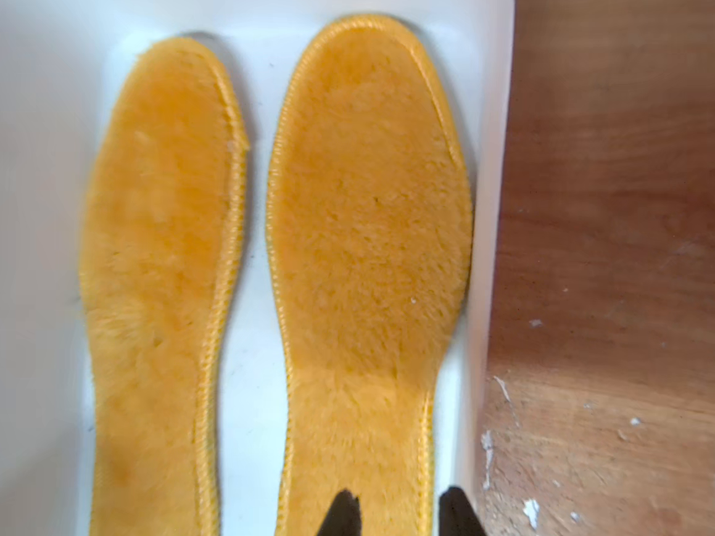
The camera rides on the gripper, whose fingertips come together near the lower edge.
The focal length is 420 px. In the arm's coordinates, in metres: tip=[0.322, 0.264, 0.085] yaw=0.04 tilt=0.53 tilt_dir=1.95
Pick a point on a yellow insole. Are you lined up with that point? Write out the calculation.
Yellow insole: at (371, 235)
Where the gripper would land: (431, 427)
Offset right in the picture ≈ -0.022 m
Offset up in the picture ≈ 0.066 m
Picture right, in the arm's axes = (cos(yaw), sin(yaw)) = (cos(0.04), sin(0.04)) = (0.999, 0.040)
Picture up, in the arm's axes = (-sin(yaw), cos(yaw)) = (-0.040, 0.999)
Move = offset right * picture right + offset up * picture up = -0.022 * (0.999, 0.040) + 0.066 * (-0.040, 0.999) = (-0.025, 0.065) m
Target = tip + move = (0.322, 0.264) + (-0.025, 0.065) = (0.297, 0.329) m
Length of the move = sqrt((-0.025)^2 + 0.065^2) = 0.070 m
Lined up (within 0.02 m)? 0.070 >= 0.02, so no
